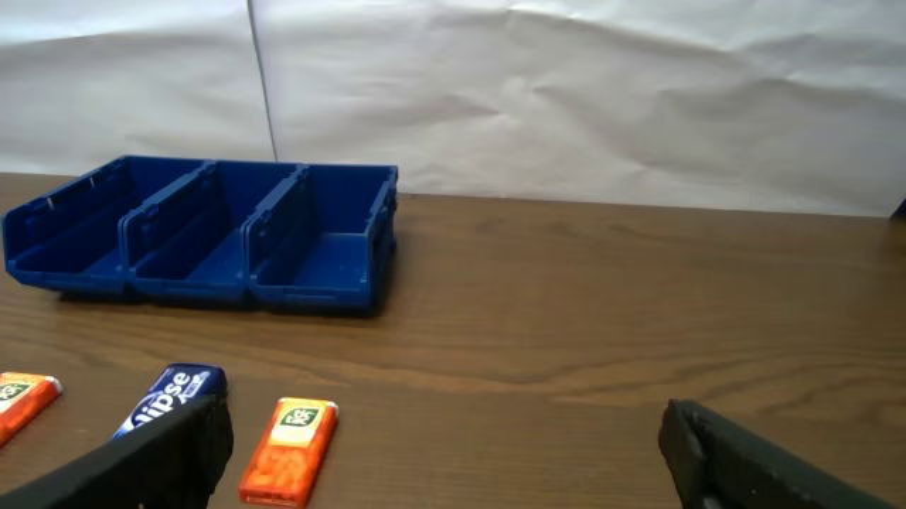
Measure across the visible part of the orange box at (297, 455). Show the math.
True size ≈ 3.8 cm
Edge pixels: (260, 441), (320, 464)
Apparent size = √((320 - 260)² + (464 - 441)²) = 64 px
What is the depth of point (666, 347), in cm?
36.8
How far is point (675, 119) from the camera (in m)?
0.540
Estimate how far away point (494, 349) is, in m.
0.362
